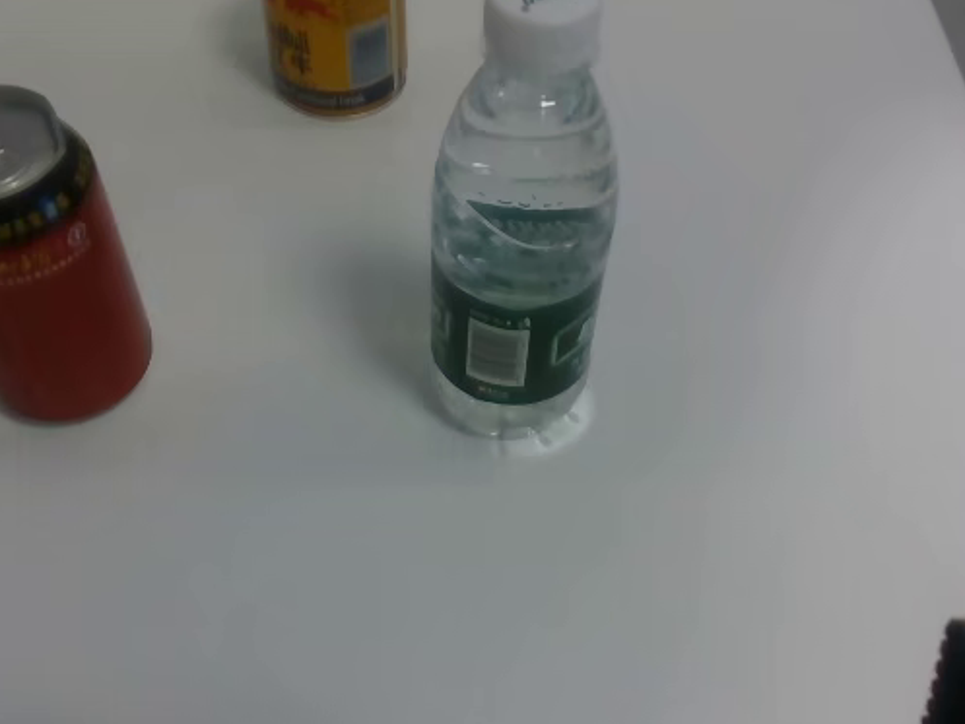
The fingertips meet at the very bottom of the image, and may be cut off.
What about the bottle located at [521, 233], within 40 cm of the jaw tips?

yes

